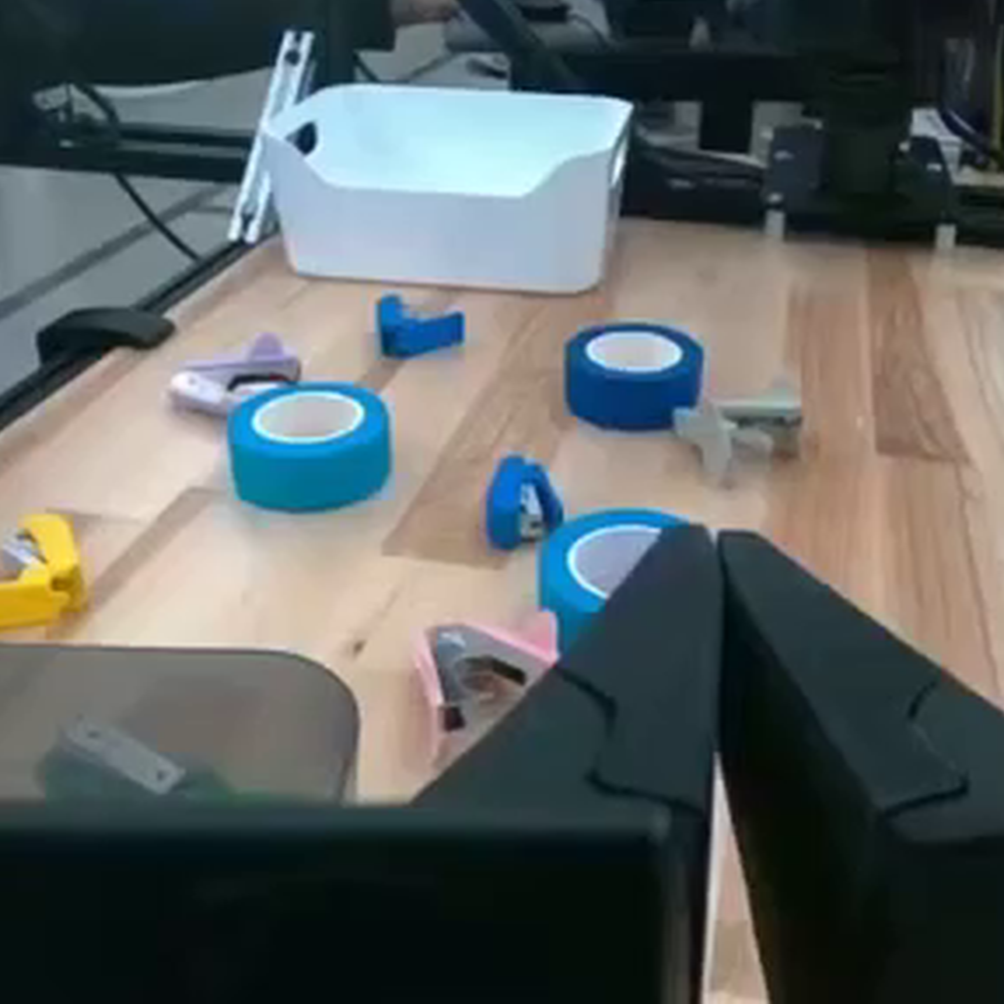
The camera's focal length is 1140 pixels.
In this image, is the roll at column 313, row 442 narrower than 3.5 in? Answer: Yep
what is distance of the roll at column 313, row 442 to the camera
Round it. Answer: About 17 in
